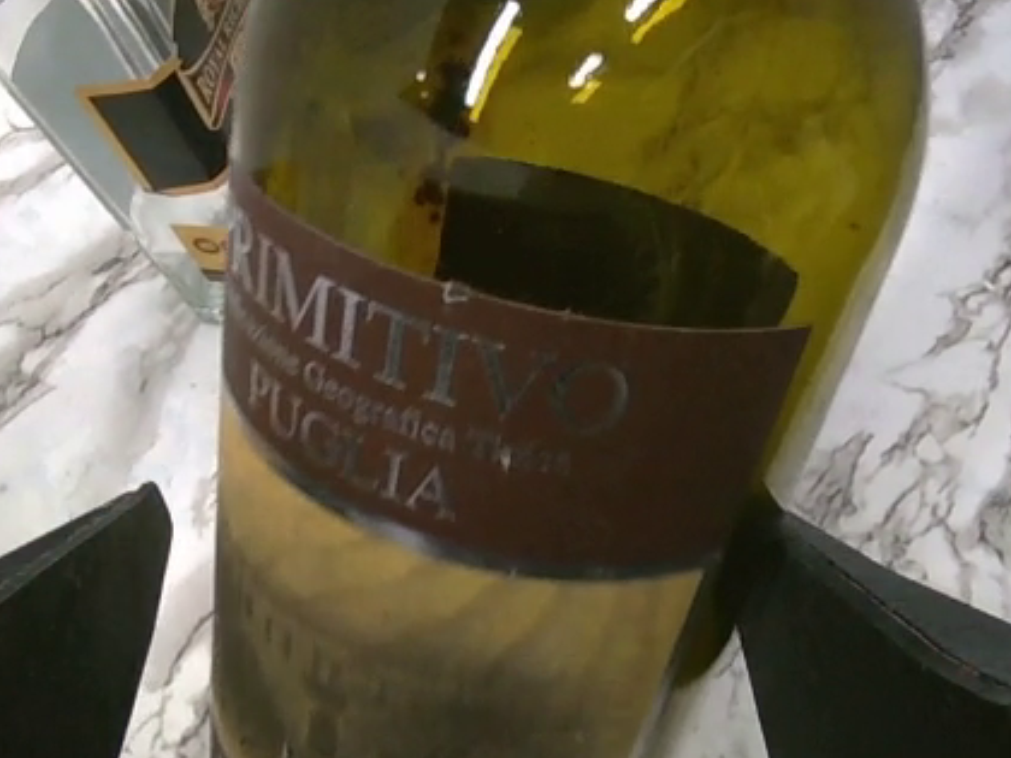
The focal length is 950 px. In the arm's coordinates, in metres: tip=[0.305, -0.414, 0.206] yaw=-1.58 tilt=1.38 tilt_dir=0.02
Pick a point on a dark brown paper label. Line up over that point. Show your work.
Dark brown paper label: pixel (497, 434)
Going straight down, the gripper lands at: (444, 518)
Gap right in the picture ≈ 0.016 m
Gap up in the picture ≈ -0.017 m (measured in the arm's xy plane; from this camera angle, the point appears above the landing spot)
Picture right, in the arm's axes = (cos(yaw), sin(yaw)) = (cos(-1.58), sin(-1.58)) = (-0.009, -1.000)
Picture up, in the arm's axes = (-sin(yaw), cos(yaw)) = (1.000, -0.009)
Move = gap right × picture right + gap up × picture up = 0.016 × (-0.009, -1.000) + (-0.017) × (1.000, -0.009) = (-0.017, -0.016) m
Target = tip + move = (0.305, -0.414) + (-0.017, -0.016) = (0.288, -0.430) m
Distance to move = √((-0.017)² + (-0.016)²) = 0.023 m
Lined up already (within 0.02 m)? 0.023 ≥ 0.02, so no
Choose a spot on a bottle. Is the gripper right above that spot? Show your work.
Bottle: pixel (578, 116)
Going straight down, the gripper lands at: (444, 518)
Gap right in the picture ≈ 0.026 m
Gap up in the picture ≈ 0.004 m
Picture right, in the arm's axes = (cos(yaw), sin(yaw)) = (cos(-1.58), sin(-1.58)) = (-0.009, -1.000)
Picture up, in the arm's axes = (-sin(yaw), cos(yaw)) = (1.000, -0.009)
Move = gap right × picture right + gap up × picture up = 0.026 × (-0.009, -1.000) + 0.004 × (1.000, -0.009) = (0.004, -0.026) m
Target = tip + move = (0.305, -0.414) + (0.004, -0.026) = (0.309, -0.440) m
Distance to move = √(0.004² + (-0.026)²) = 0.026 m
Lined up (within 0.02 m)? 0.026 ≥ 0.02, so no
